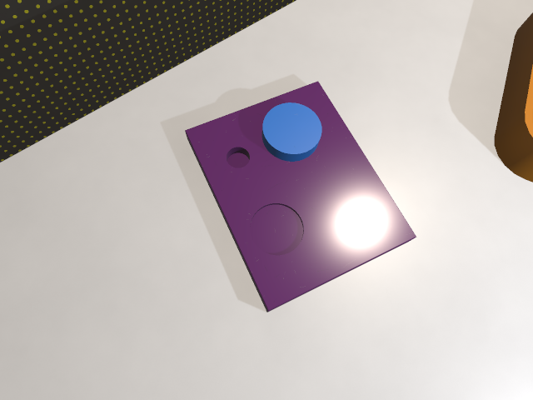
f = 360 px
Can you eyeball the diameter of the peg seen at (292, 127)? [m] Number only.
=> 0.049
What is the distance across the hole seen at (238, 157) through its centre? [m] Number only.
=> 0.019
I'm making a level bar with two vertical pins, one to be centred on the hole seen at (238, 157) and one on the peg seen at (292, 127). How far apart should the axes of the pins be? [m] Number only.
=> 0.049
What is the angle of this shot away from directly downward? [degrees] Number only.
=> 21
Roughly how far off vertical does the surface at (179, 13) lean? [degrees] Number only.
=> 0
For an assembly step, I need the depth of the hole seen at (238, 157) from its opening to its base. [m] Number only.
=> 0.010
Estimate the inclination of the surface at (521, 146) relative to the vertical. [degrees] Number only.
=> 0
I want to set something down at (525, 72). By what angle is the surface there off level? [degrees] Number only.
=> 90
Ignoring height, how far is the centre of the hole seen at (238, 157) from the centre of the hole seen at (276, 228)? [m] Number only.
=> 0.068
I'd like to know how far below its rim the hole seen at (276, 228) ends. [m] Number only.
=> 0.003
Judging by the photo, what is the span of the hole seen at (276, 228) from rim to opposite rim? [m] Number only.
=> 0.042
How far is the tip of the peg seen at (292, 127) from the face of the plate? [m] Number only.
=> 0.013
